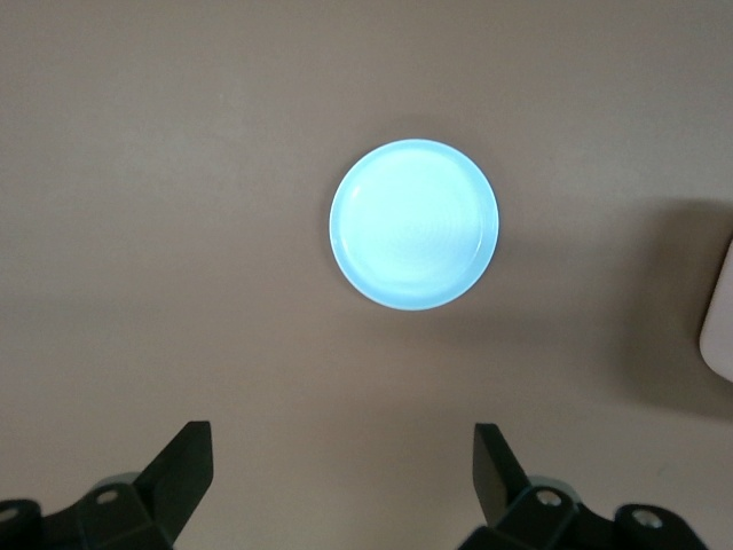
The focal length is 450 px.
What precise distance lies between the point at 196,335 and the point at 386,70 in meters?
0.371

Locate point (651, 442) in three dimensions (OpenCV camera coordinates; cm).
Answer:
(35.4, 20.5, 55.4)

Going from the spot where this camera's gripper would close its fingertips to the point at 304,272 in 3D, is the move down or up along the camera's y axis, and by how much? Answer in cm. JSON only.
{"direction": "up", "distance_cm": 7.1}

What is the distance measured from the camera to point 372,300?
0.521 meters

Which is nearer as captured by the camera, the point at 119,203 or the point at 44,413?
the point at 119,203

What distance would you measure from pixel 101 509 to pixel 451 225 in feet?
1.454

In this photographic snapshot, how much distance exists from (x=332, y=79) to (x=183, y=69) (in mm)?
160

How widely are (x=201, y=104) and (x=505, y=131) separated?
335mm

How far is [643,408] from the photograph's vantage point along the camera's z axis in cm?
54.6

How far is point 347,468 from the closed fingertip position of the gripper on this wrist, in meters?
0.430

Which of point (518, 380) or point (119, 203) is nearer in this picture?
point (119, 203)

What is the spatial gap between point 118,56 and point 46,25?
0.253 ft

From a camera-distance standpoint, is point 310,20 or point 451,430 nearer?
point 310,20

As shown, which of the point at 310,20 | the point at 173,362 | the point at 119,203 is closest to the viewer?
the point at 310,20

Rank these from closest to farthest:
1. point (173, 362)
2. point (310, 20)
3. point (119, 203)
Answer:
point (310, 20) < point (119, 203) < point (173, 362)

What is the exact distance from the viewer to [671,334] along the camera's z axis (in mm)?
530

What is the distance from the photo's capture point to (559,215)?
50.5 cm

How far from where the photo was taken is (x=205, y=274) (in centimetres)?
51.3

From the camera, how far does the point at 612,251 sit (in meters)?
0.512

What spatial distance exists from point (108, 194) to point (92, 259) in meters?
0.078

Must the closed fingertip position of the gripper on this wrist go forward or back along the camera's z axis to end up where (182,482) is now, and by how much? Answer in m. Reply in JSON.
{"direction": "back", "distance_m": 0.036}

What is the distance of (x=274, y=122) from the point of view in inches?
19.08

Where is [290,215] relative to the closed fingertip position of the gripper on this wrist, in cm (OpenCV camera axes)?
(-8.0, -13.4, 33.8)

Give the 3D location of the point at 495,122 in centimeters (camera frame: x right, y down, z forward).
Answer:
(13.8, -17.4, 48.7)

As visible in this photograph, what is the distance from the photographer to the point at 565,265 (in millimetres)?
515

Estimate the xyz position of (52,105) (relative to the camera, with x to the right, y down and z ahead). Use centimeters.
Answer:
(-34.6, -18.9, 47.9)

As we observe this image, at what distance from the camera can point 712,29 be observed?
1.549ft
